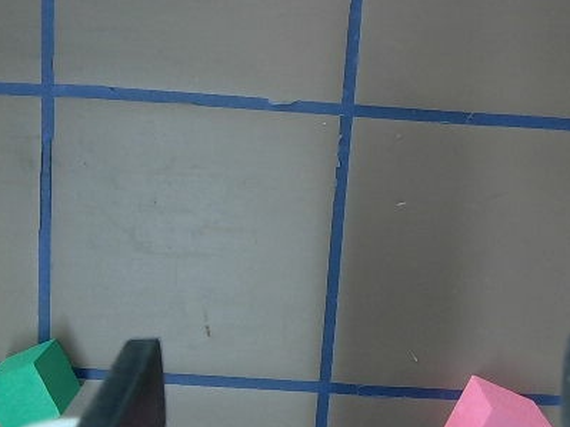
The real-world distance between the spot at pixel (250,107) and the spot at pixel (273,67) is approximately 1.4 in.
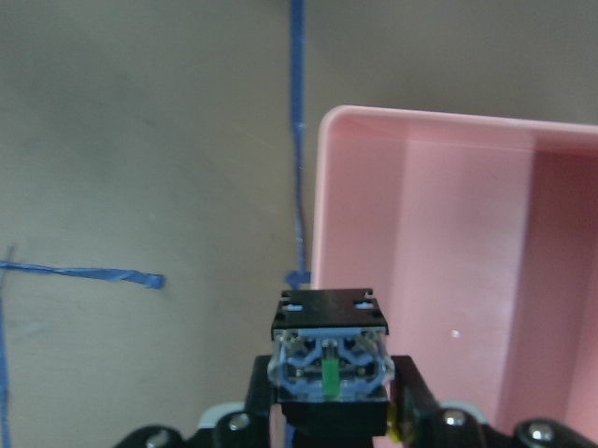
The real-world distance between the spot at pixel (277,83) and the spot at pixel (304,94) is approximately 0.8 in.
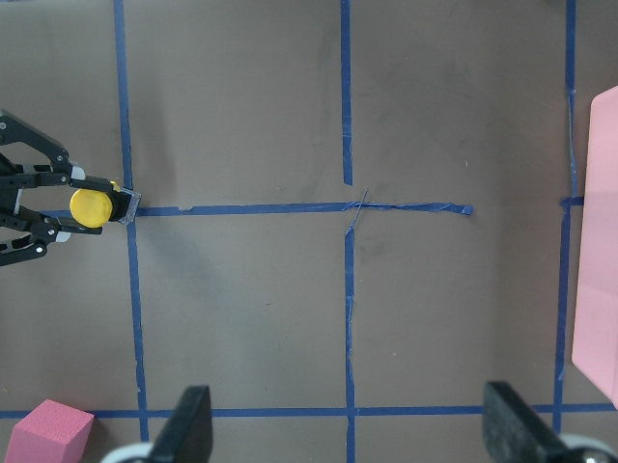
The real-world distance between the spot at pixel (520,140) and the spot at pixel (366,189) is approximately 6.8 in.
